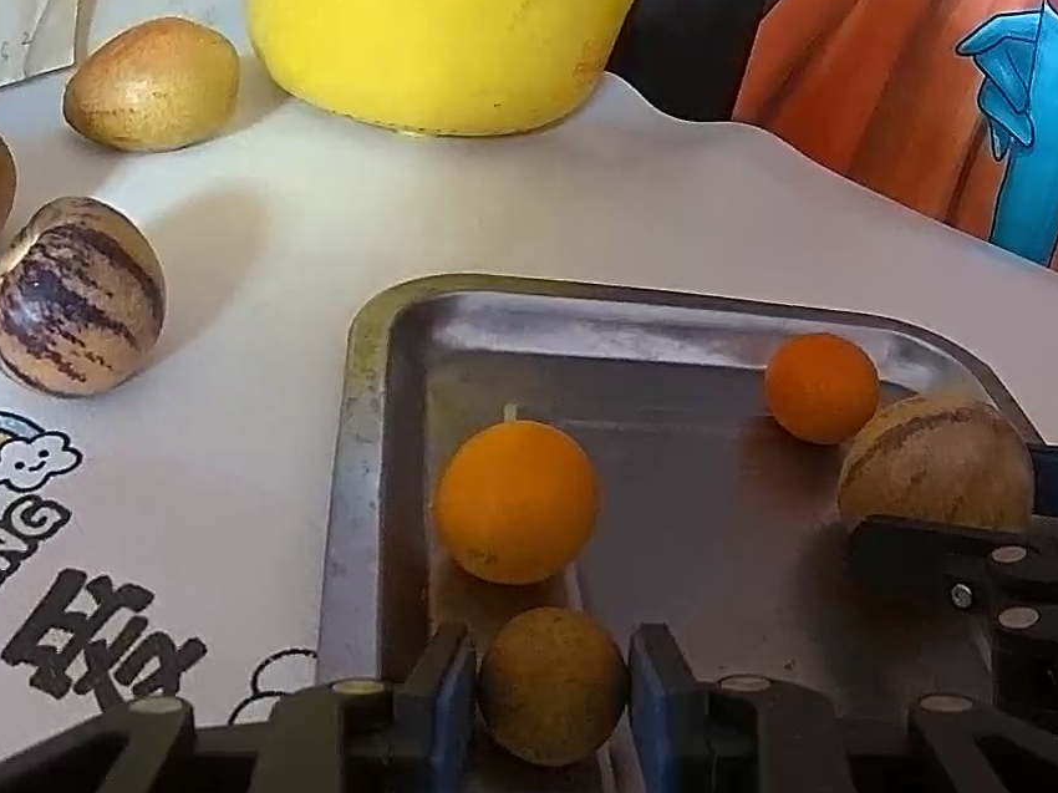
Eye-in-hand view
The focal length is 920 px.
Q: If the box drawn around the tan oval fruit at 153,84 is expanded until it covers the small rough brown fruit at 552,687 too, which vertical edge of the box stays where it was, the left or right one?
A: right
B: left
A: B
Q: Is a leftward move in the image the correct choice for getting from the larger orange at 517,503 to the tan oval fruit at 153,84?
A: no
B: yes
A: B
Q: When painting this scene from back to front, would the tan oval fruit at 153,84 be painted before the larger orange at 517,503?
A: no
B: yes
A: B
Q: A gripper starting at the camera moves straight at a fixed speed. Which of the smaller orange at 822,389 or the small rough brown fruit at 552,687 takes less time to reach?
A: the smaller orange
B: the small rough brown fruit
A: B
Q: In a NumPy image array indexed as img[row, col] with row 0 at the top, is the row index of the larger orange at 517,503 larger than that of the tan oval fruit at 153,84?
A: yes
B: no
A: A
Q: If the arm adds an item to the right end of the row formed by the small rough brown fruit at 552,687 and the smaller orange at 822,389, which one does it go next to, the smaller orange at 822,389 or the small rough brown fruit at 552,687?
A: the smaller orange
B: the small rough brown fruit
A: A
